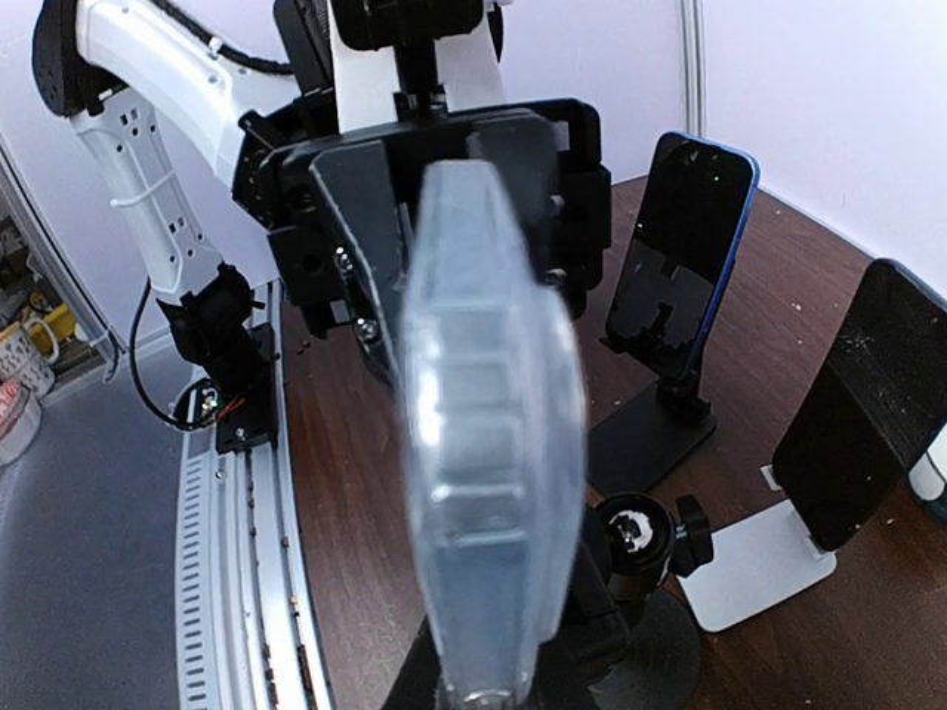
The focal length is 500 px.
From the camera's view, is it false that the phone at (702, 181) is to the left of the gripper?
Yes.
Which way, left or right, would I slide the gripper in a photo edit to move it away from the phone?
Left.
